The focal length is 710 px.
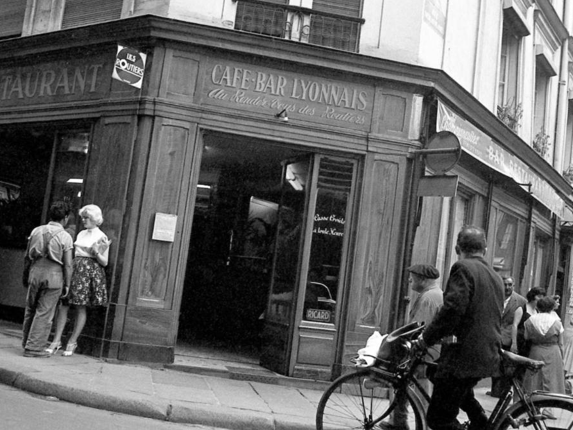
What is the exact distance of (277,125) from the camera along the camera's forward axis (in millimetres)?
9354

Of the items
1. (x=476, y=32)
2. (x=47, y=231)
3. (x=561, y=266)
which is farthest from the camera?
(x=561, y=266)

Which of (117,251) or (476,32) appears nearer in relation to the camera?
(117,251)

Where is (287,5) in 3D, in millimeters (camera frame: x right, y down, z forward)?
(9, -2849, 9647)

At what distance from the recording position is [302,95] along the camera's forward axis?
947cm

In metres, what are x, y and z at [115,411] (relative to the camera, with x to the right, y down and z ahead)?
(-1.57, 1.79, 6.49)

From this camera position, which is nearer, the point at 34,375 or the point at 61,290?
the point at 34,375

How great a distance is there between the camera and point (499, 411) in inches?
195

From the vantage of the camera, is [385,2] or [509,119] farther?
[509,119]

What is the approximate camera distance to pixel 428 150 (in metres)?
9.10

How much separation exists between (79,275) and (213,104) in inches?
108

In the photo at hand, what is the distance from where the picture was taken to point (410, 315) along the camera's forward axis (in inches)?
263

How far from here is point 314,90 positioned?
31.2 ft

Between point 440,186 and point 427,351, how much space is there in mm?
3745

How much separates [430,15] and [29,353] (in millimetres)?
6955

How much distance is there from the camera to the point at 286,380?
357 inches

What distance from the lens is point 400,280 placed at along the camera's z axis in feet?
31.2

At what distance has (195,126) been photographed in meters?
9.16

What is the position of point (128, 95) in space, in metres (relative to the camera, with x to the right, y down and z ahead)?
(-2.06, -1.55, 9.22)

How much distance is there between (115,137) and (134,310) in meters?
2.29

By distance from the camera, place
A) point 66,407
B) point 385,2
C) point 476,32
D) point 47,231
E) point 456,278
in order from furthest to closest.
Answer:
1. point 476,32
2. point 385,2
3. point 47,231
4. point 66,407
5. point 456,278

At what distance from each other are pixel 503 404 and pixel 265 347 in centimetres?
517

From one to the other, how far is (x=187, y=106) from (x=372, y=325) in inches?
147
